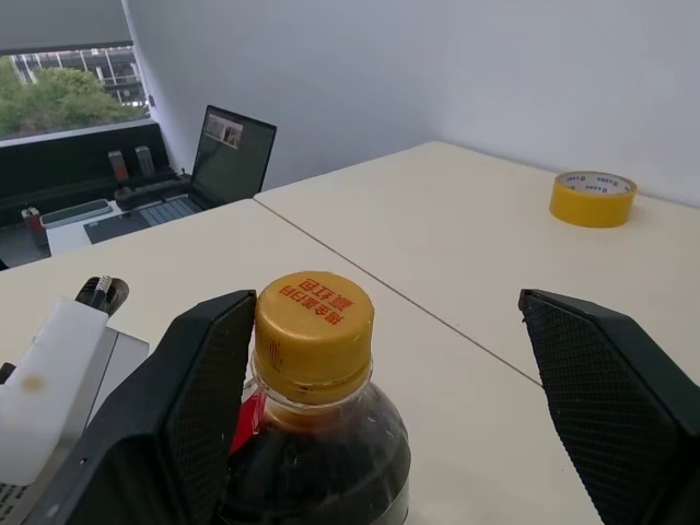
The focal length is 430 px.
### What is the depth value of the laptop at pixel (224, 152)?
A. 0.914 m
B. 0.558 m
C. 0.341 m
A

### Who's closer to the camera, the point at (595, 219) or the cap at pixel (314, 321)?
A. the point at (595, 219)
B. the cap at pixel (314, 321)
B

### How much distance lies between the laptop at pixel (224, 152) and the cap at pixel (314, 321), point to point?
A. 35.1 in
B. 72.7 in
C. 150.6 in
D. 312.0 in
A

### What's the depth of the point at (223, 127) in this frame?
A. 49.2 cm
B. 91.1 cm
B

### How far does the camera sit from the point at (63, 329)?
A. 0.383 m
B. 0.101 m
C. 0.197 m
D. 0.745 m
B

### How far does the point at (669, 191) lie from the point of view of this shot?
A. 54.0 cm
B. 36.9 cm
A

